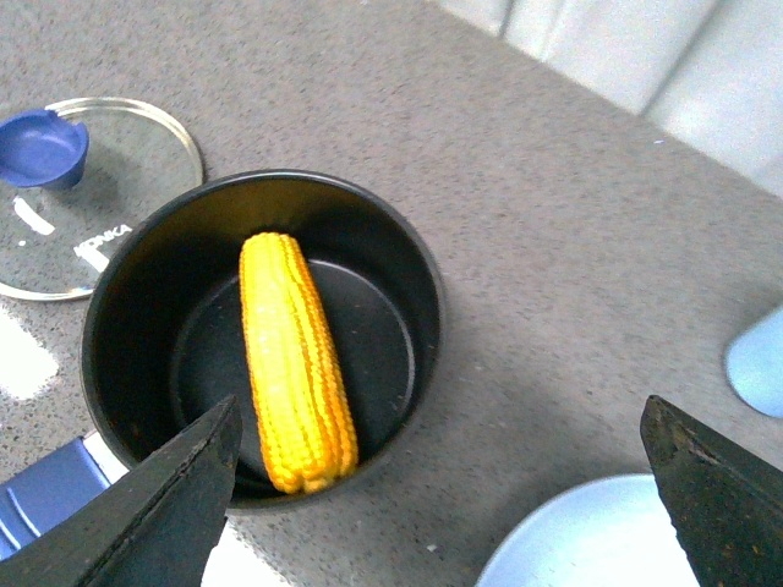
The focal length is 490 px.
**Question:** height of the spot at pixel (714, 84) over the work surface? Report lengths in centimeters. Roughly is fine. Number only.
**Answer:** 4

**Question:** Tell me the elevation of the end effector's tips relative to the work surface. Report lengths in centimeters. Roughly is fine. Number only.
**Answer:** 20

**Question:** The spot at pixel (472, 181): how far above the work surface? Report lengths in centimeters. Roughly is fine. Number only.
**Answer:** 0

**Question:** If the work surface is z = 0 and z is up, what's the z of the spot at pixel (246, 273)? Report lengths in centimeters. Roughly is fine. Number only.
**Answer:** 4

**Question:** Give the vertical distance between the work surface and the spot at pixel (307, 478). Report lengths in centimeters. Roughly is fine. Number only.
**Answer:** 5

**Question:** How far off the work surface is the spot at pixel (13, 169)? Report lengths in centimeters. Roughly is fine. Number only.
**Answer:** 5

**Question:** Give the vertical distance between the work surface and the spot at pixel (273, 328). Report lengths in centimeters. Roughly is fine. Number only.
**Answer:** 5

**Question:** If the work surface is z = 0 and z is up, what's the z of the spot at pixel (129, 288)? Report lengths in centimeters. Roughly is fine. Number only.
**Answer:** 7

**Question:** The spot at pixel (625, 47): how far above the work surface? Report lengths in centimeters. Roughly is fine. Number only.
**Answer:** 4

